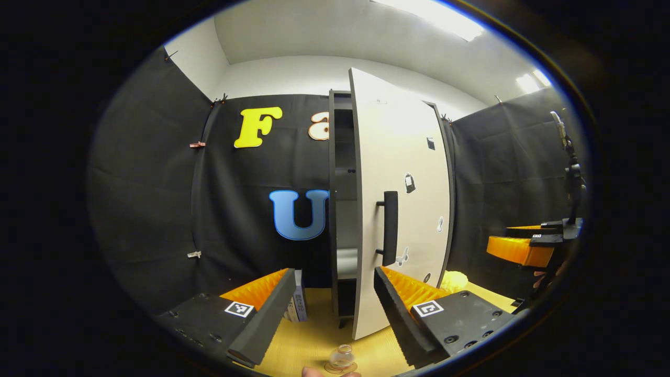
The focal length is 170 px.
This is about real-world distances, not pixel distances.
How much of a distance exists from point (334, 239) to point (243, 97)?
44.04 inches

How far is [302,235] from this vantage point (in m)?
0.827

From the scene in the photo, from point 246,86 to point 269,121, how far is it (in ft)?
1.509

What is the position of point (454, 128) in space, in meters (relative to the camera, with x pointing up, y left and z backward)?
(0.589, -0.994, -1.025)

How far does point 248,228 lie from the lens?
792 mm

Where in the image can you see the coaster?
[340, 370]

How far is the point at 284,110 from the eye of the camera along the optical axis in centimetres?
88.5

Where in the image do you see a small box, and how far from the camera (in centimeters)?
(298, 302), 47.6 centimeters

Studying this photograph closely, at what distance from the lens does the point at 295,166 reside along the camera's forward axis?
33.75 inches

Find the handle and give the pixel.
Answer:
[389,228]

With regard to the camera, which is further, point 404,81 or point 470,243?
point 404,81

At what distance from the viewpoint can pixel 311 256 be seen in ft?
2.726

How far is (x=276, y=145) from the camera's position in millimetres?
852

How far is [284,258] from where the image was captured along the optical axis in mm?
813

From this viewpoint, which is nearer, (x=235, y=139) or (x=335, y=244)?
(x=335, y=244)

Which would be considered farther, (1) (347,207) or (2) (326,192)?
(2) (326,192)

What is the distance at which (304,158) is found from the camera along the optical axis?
2.852ft

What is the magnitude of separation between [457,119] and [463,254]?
131.5 cm

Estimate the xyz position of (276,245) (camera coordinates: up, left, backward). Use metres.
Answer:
(-0.328, 0.305, -0.811)

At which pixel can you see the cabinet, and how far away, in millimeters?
(343, 209), 676 millimeters

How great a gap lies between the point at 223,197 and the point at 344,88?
1124mm
